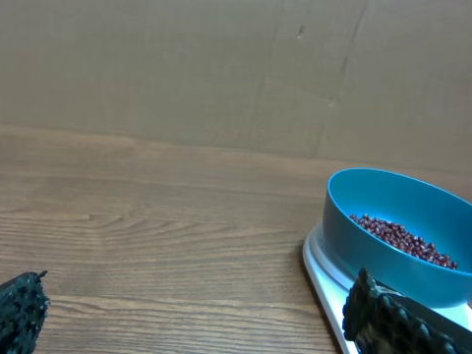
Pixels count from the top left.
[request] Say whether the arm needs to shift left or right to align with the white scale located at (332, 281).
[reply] right
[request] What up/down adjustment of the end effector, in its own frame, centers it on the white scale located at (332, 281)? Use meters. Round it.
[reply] 0.16 meters down
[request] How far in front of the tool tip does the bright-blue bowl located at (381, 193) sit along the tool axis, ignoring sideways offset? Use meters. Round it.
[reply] roughly 0.27 meters
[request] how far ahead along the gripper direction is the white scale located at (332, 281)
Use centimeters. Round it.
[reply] roughly 17 centimeters
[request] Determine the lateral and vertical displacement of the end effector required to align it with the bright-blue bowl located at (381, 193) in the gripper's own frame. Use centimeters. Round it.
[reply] 22 centimeters right and 11 centimeters down
